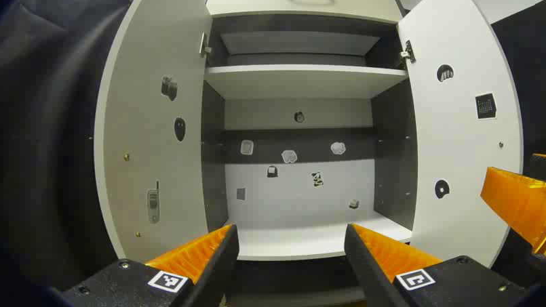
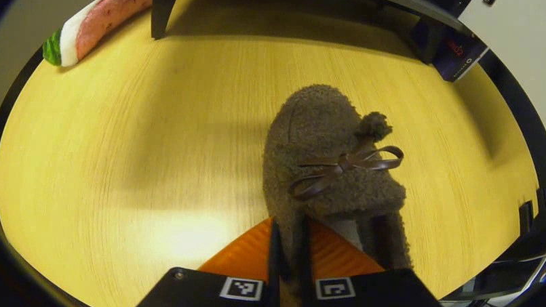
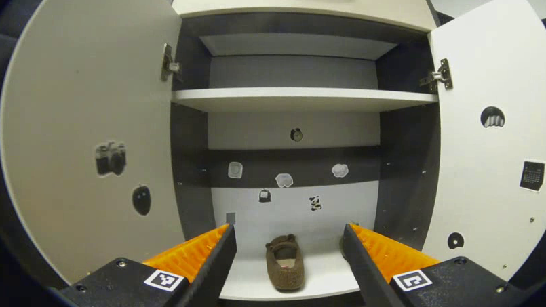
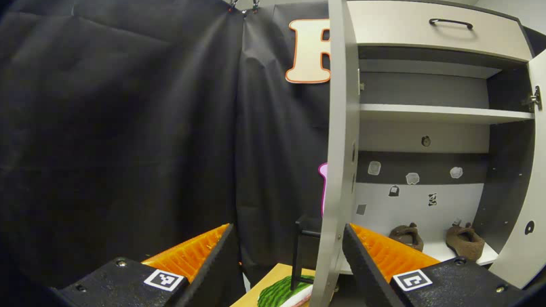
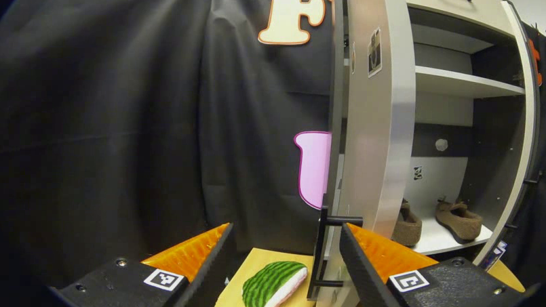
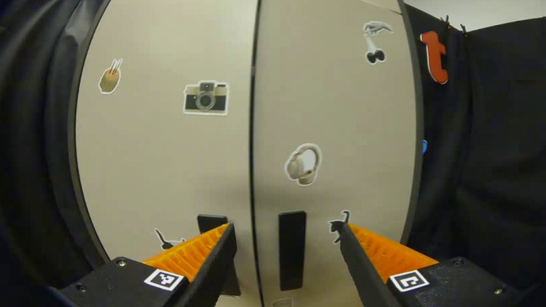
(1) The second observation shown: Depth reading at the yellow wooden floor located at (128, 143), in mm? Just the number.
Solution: 173
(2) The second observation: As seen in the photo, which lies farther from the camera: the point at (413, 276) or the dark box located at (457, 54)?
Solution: dark box located at (457, 54)
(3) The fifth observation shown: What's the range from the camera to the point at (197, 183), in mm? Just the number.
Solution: 677
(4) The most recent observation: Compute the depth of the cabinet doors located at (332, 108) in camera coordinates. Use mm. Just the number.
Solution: 243
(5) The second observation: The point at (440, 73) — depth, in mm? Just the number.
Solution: 283
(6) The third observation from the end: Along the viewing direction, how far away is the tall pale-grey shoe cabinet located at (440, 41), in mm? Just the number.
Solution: 296
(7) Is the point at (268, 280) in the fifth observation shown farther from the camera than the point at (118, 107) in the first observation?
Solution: yes
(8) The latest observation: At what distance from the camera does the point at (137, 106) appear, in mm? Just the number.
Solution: 197
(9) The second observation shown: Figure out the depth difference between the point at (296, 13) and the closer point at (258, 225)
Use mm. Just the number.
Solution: 153
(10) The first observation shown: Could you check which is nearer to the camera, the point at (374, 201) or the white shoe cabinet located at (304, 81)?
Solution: white shoe cabinet located at (304, 81)
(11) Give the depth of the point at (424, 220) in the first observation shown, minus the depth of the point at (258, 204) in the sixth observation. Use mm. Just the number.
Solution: 110
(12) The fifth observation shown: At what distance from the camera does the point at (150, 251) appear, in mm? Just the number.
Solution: 461
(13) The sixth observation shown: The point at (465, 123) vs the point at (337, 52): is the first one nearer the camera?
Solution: no
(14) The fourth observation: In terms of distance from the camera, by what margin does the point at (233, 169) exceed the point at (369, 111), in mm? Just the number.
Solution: 404
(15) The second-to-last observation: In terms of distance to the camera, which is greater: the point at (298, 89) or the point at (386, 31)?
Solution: point at (298, 89)
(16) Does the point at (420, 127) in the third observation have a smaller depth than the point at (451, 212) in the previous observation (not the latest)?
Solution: yes
